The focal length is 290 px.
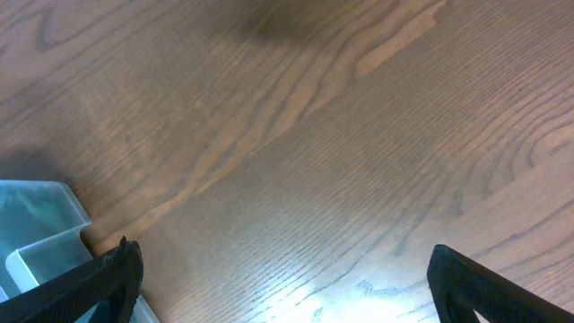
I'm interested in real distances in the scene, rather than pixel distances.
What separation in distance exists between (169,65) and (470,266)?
34.2 centimetres

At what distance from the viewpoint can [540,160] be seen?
296 mm

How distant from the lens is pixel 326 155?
1.036 feet

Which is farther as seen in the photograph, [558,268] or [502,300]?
[558,268]

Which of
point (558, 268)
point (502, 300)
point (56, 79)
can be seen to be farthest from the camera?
point (56, 79)

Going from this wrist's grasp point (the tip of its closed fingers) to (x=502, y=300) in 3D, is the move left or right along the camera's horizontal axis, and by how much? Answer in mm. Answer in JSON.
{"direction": "right", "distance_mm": 49}

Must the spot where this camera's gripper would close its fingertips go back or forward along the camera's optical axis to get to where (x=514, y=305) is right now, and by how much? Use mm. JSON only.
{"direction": "back", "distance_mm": 34}

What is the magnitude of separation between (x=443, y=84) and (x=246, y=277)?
11.74 inches

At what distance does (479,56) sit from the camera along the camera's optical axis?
0.301 metres

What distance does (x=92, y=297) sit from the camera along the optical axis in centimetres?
7.3

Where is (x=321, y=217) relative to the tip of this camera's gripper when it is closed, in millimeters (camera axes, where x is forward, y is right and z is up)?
(222, 41, -27)

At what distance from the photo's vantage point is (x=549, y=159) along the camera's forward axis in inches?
11.64

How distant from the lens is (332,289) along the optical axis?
316 millimetres

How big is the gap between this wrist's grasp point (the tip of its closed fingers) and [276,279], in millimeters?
246

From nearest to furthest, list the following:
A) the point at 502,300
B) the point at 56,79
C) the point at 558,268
the point at 502,300 → the point at 558,268 → the point at 56,79

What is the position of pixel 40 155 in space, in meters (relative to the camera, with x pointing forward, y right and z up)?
(0.346, -0.293, 0.006)

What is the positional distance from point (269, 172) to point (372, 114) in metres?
0.128

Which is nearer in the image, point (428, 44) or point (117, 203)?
point (428, 44)

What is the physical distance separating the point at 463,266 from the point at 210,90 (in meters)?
0.302

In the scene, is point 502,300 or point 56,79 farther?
point 56,79

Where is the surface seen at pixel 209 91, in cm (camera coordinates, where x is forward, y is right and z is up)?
(32.7, -8.4, 7.8)

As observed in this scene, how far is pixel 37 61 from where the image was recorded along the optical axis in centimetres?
34.6

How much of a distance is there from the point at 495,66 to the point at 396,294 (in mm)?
261

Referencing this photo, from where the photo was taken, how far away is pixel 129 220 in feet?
1.104

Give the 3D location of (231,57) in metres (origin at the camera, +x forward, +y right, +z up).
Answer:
(0.325, -0.059, 0.114)

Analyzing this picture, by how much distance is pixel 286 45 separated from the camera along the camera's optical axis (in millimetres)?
319

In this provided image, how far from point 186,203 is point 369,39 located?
27.1cm
